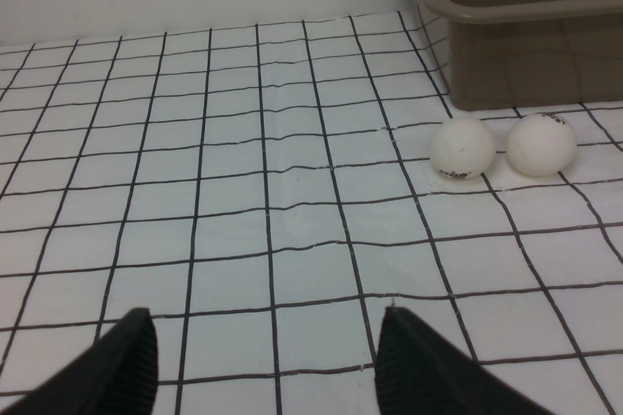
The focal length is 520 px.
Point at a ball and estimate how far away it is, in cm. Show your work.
Position in the image: (462, 146)
Edges: (463, 117), (463, 178)
Span in the image = 178 - 117 = 61 px
Real span ≈ 3.9 cm
Depth = focal length · real span / span in the image = 520 · 3.9 / 61 = 33.2 cm
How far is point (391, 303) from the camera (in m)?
0.277
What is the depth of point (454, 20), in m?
0.329
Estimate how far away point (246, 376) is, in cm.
25.4
